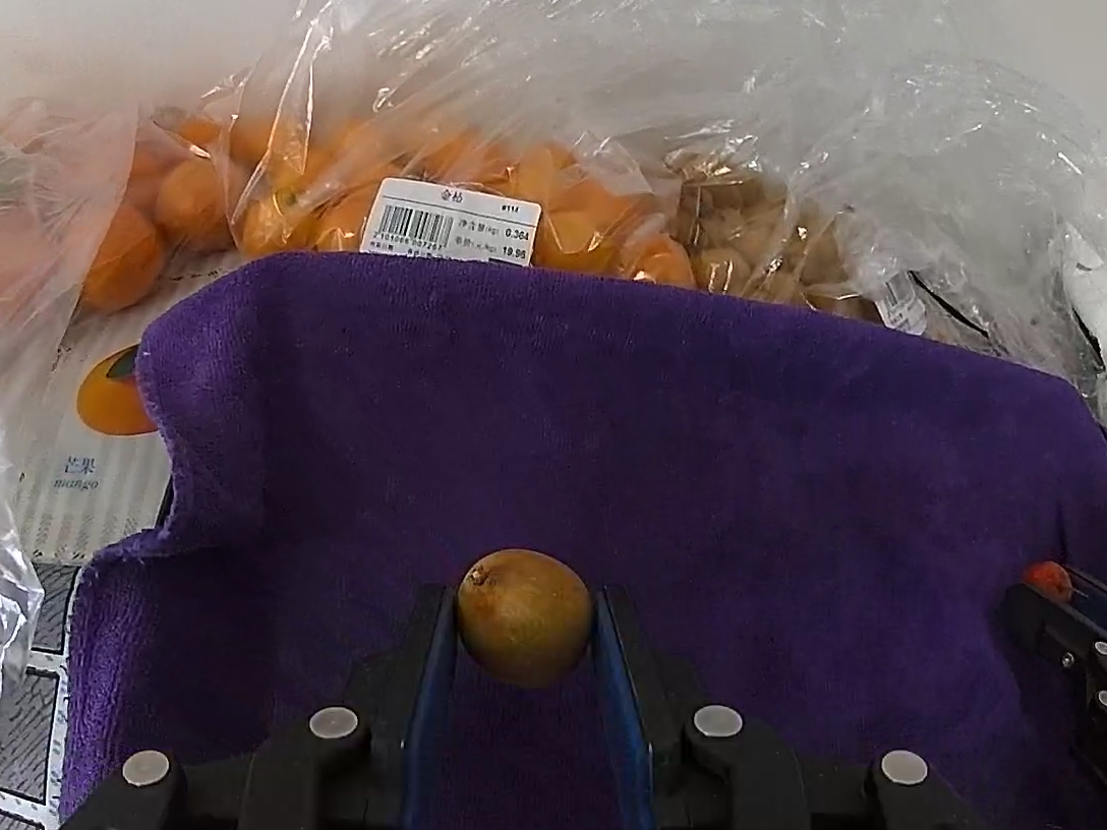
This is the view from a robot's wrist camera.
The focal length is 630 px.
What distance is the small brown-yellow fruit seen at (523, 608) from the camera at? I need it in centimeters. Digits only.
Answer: 10.6
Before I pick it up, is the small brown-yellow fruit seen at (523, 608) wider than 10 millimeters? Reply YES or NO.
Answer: YES.
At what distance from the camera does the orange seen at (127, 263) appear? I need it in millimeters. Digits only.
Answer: 183
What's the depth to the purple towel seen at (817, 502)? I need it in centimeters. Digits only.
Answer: 17.9
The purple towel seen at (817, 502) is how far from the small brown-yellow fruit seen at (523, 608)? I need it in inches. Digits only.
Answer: 4.6
